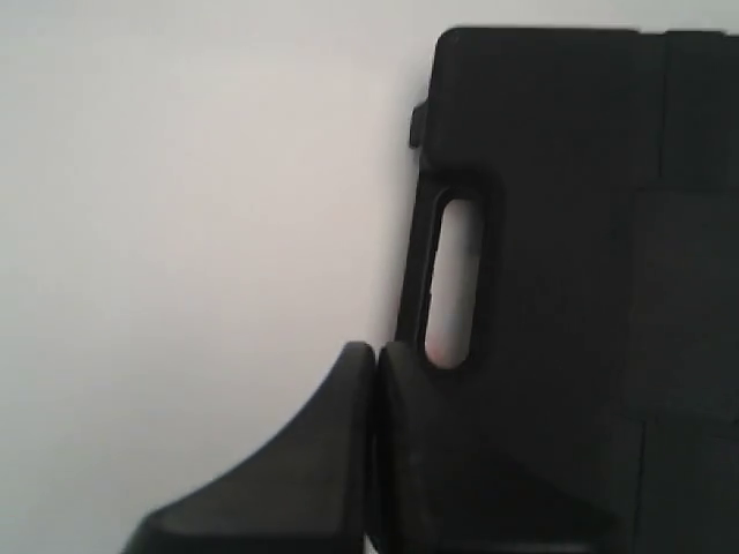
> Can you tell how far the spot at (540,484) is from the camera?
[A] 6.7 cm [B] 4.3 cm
A
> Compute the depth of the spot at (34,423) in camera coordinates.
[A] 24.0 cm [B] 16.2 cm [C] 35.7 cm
C
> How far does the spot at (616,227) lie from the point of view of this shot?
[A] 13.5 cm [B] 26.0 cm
B
